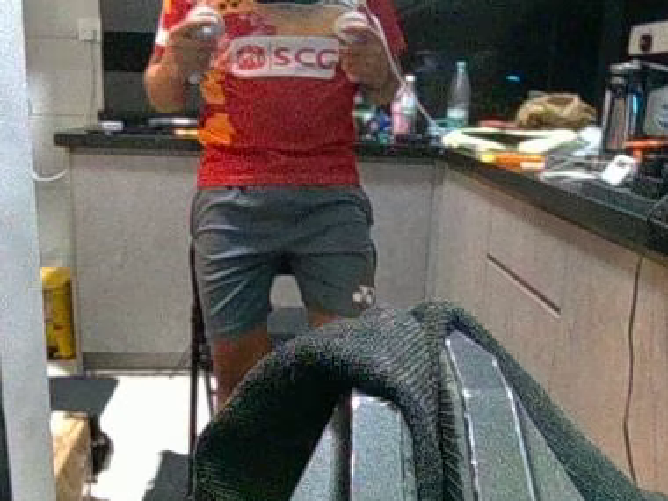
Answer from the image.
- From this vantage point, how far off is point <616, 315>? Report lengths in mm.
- The range from the camera to point <616, 315> is 1146 mm.
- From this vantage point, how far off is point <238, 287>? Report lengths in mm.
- The range from the camera to point <238, 287> is 1260 mm.
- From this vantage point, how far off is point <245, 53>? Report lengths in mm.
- The range from the camera to point <245, 53> is 1254 mm.
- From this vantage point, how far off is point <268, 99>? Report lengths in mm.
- The range from the camera to point <268, 99> is 1254 mm.
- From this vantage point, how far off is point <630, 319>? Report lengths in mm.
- The range from the camera to point <630, 319> is 1105 mm.
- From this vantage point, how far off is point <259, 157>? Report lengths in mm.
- The range from the camera to point <259, 157> is 1263 mm.
